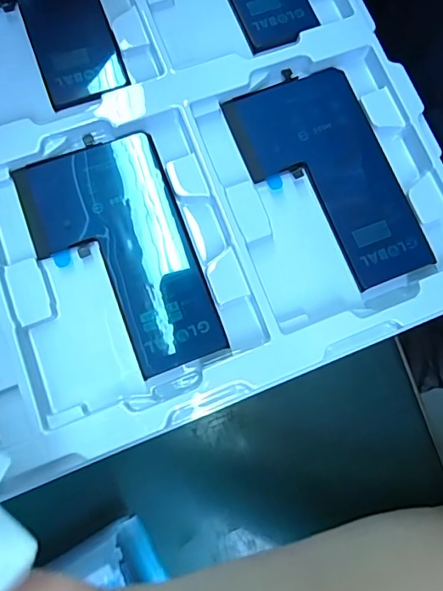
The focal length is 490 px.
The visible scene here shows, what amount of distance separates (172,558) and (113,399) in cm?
14.9

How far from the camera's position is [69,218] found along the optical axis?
0.223m

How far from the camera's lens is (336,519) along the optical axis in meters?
0.323

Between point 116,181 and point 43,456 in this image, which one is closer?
point 43,456

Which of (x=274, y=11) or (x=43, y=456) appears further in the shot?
(x=274, y=11)

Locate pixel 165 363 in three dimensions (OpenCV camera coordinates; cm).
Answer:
(-2.4, 2.8, 21.6)

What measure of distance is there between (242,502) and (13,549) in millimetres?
208

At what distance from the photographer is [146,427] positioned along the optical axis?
0.680 ft

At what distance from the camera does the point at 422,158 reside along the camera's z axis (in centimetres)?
22.7

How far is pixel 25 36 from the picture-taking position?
0.239 m

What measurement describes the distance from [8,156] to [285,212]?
12.9cm

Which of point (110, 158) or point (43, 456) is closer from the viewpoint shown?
point (43, 456)

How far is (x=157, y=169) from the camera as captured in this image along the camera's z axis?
22.8 cm

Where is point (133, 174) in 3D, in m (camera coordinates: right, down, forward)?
(-0.041, -0.057, 0.226)

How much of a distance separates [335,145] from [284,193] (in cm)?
3.4

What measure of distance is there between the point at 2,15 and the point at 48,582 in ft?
0.802

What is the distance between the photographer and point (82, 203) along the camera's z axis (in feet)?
0.733

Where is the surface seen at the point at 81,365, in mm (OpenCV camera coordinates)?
(-61, 30, 223)

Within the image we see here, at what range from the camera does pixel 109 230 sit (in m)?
0.223

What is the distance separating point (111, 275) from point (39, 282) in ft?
0.101

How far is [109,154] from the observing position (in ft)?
0.743
